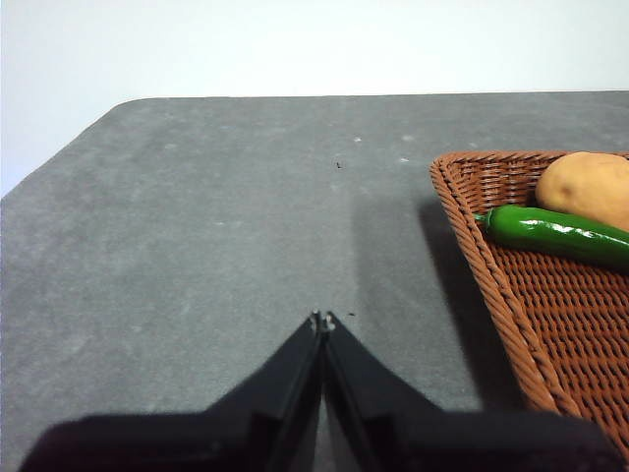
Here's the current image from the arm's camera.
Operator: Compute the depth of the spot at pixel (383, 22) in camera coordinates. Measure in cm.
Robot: The camera sees the spot at pixel (383, 22) at a depth of 69.6 cm.
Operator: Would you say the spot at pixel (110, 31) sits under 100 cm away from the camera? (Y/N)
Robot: Y
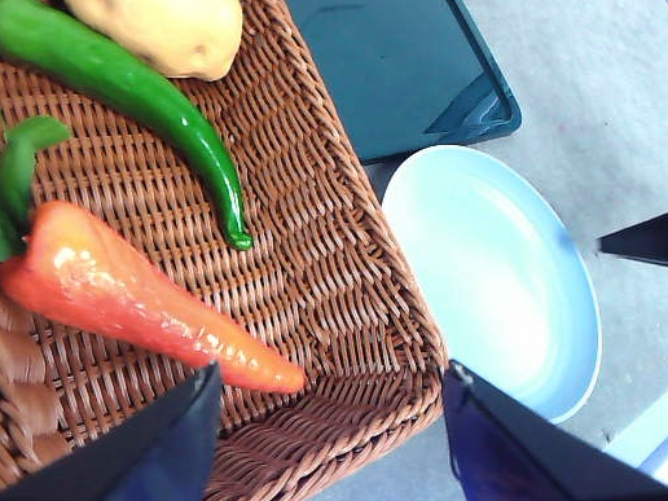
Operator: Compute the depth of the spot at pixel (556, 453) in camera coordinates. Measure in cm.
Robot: The camera sees the spot at pixel (556, 453) at a depth of 7.7 cm.
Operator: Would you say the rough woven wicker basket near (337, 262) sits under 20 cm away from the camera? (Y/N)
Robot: N
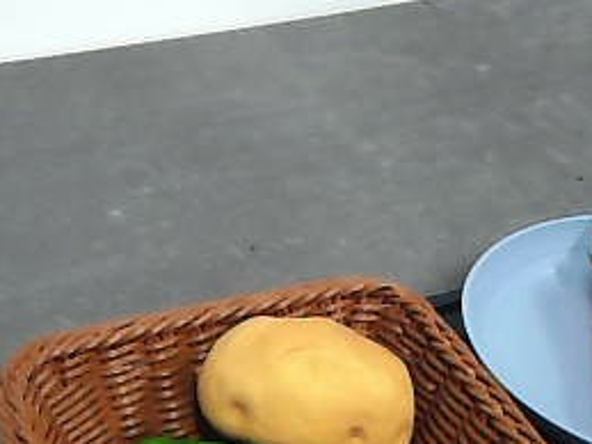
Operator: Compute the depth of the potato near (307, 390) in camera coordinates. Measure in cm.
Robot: The camera sees the potato near (307, 390) at a depth of 41.2 cm.
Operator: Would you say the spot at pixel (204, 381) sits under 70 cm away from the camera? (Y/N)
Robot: Y
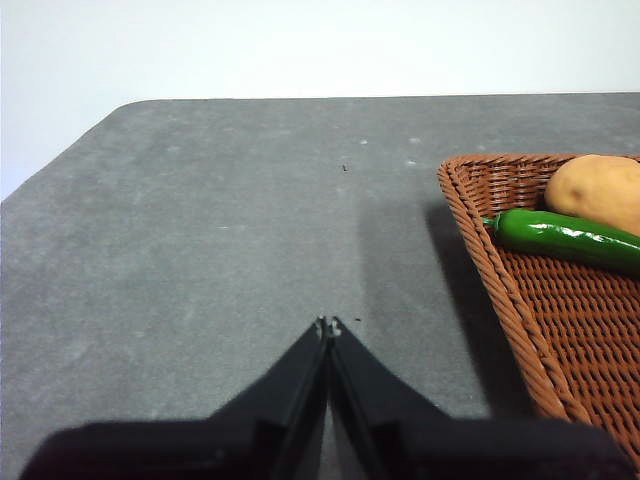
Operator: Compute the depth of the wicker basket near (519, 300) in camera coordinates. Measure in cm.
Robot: The camera sees the wicker basket near (519, 300) at a depth of 23.7 cm.
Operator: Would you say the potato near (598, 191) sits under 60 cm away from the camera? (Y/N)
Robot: Y
